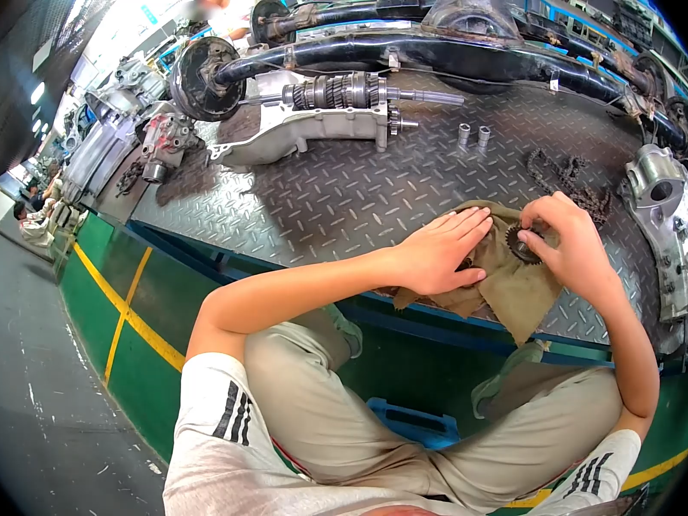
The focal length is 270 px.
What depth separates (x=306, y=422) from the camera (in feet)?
1.106

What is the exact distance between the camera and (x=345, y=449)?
365 mm

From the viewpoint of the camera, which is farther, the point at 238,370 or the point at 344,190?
the point at 344,190

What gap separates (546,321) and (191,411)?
0.465 meters

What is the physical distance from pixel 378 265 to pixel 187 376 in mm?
275

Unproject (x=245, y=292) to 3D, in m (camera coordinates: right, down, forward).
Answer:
(-0.124, 0.044, 0.315)

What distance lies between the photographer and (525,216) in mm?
261

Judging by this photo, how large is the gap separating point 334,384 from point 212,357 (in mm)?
197

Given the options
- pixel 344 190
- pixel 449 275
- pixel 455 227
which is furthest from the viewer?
pixel 344 190

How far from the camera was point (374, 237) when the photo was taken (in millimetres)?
393

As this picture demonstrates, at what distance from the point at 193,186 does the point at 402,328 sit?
70.2 cm

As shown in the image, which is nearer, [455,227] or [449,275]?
[449,275]

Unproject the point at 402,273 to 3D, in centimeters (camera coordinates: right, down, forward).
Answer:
(6.6, 1.7, 29.7)

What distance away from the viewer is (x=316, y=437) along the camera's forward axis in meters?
0.342

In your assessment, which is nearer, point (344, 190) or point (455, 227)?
point (455, 227)

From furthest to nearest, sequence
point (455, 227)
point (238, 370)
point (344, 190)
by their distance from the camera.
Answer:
1. point (344, 190)
2. point (455, 227)
3. point (238, 370)

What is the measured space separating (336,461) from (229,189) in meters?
0.579

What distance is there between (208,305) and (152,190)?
536 mm

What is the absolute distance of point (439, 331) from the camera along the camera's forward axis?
0.731 meters

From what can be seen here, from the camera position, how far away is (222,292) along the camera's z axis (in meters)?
0.335

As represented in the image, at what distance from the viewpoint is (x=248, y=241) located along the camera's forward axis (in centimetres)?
44.8

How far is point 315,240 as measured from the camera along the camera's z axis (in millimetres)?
416

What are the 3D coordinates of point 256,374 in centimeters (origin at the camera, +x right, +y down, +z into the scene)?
(-11.5, 15.7, 31.6)
